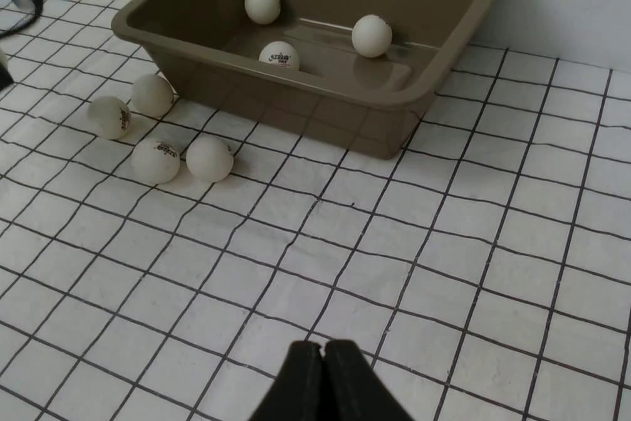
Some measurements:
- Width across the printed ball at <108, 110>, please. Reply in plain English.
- 0.039 m, roughly.
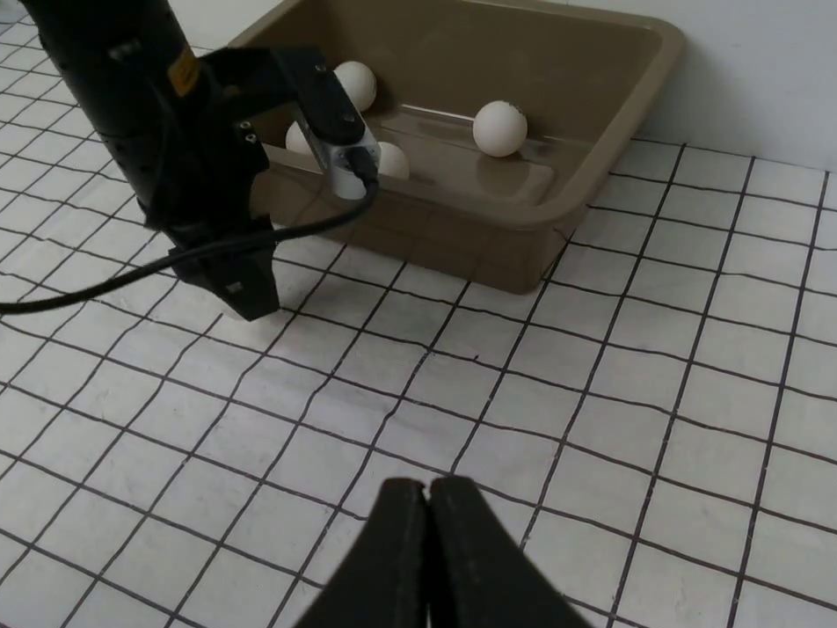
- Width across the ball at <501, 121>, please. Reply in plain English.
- 0.040 m, roughly.
